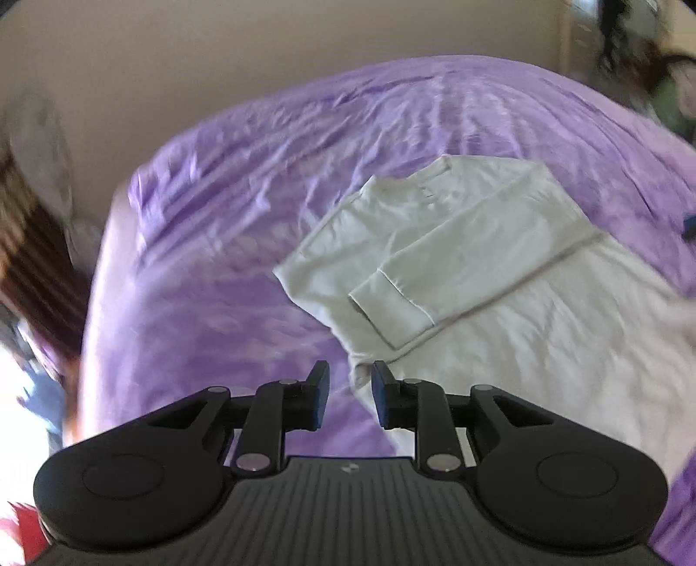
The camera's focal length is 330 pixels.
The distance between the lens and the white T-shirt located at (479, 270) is 412 millimeters.
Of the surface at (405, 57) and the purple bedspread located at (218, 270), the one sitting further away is the surface at (405, 57).
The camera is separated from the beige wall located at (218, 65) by 1284 millimeters.
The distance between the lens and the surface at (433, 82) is 849 millimeters.
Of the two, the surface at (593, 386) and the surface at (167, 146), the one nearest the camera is the surface at (593, 386).
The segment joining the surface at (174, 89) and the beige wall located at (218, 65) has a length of 258 millimeters.
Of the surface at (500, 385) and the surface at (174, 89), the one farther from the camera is the surface at (174, 89).
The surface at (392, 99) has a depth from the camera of 812 millimeters.
